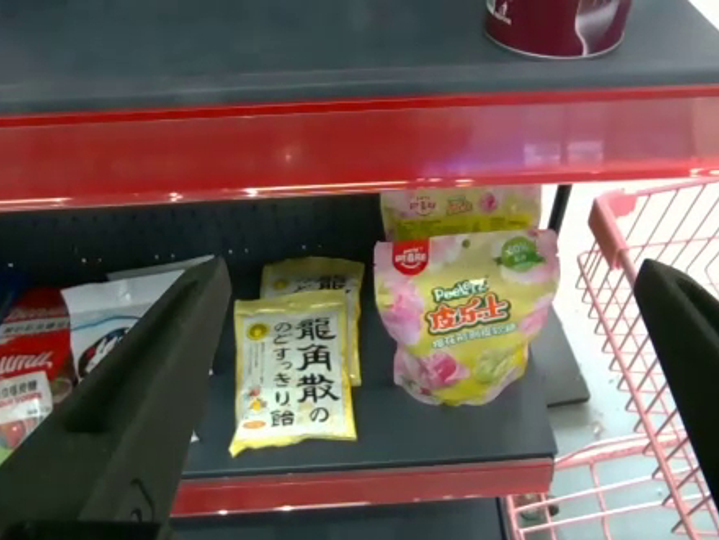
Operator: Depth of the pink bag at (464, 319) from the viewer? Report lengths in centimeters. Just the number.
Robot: 50.7
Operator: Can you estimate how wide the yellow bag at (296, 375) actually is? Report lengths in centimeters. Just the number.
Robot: 12.2
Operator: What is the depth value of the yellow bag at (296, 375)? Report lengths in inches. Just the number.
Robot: 23.0
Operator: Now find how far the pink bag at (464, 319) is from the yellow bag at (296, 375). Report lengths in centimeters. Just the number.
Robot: 19.9
